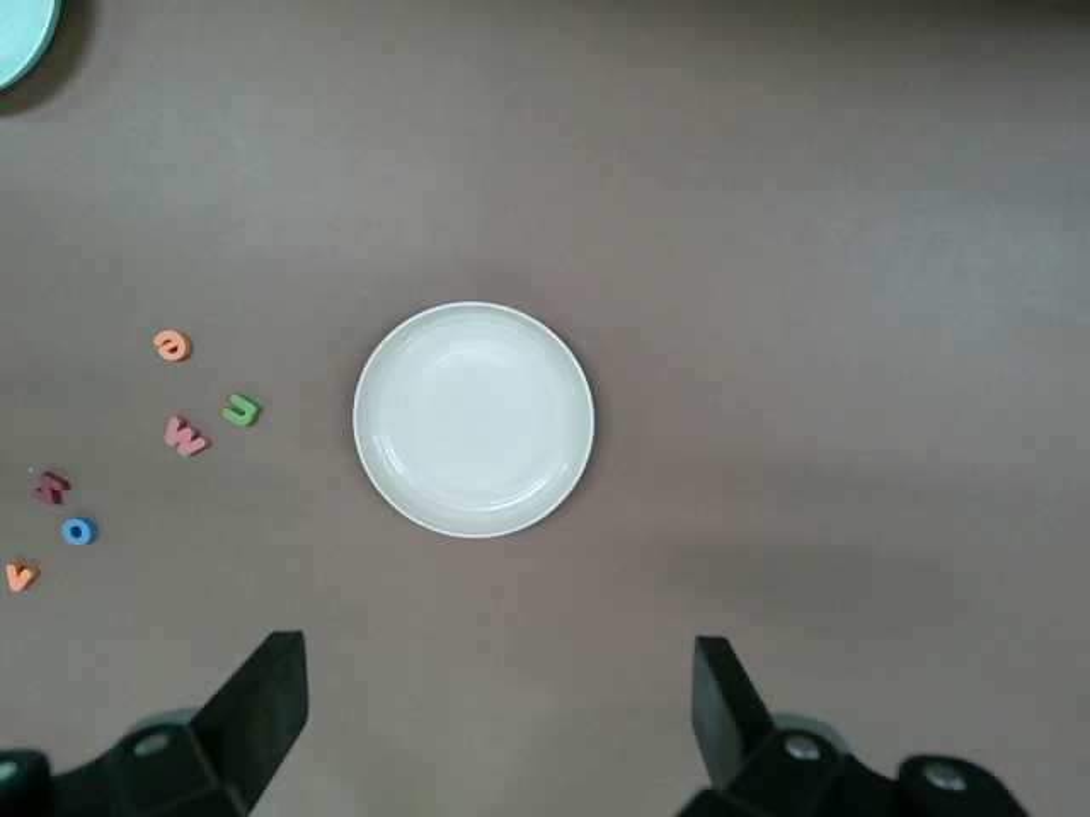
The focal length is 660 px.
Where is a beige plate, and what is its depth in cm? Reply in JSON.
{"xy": [474, 421], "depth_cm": 56.4}
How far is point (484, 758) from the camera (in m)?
0.62
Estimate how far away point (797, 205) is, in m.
0.54
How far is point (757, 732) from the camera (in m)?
0.11
